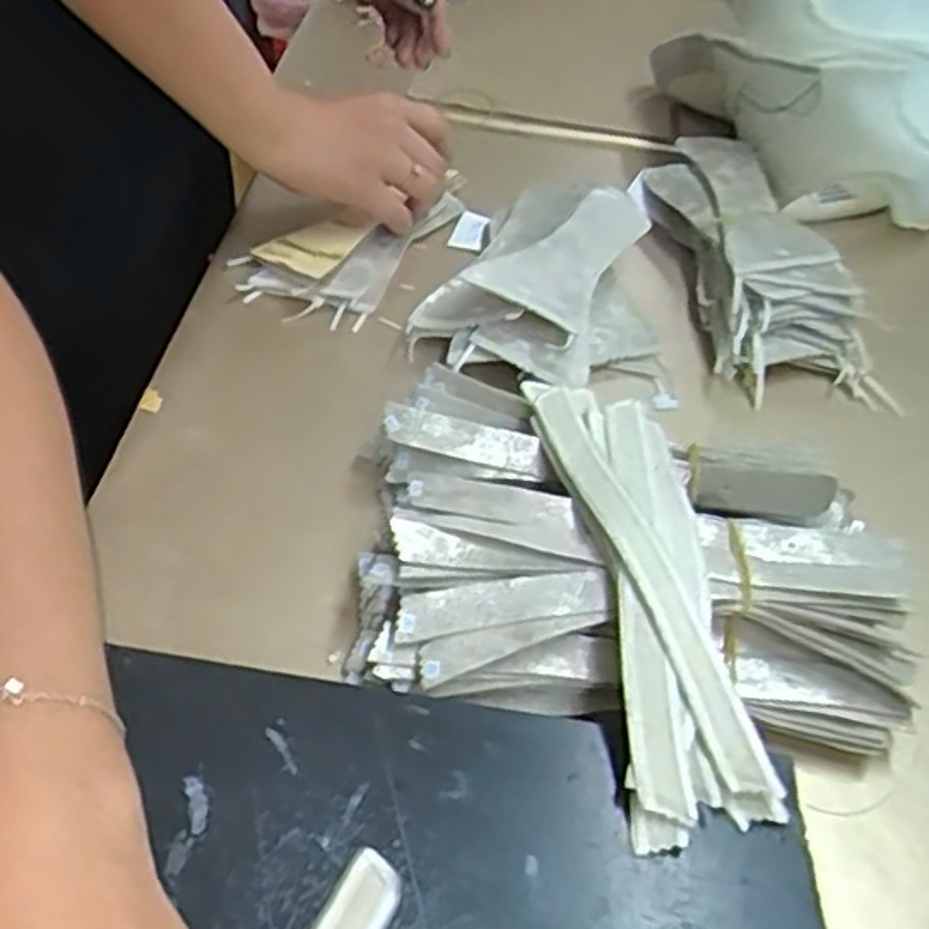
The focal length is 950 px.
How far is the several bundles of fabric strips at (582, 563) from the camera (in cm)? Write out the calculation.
Edge pixels: (382, 425), (913, 712)
True size: about 25.6 cm
Apparent size = sqrt((913 - 382)^2 + (712 - 425)^2) = 604 px
Distance = focal length * true size / apparent size = 950 * 25.6 / 604 = 40.3 cm
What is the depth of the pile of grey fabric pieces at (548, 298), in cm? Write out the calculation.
Edge pixels: (404, 328), (648, 328)
True size: about 14.4 cm
Apparent size = 648 - 404 = 244 px
Distance = focal length * true size / apparent size = 950 * 14.4 / 244 = 56.1 cm
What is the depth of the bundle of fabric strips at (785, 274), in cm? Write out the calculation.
Edge pixels: (640, 175), (899, 413)
True size: about 21.5 cm
Apparent size = sqrt((899 - 640)^2 + (413 - 175)^2) = 352 px
Distance = focal length * true size / apparent size = 950 * 21.5 / 352 = 58.0 cm
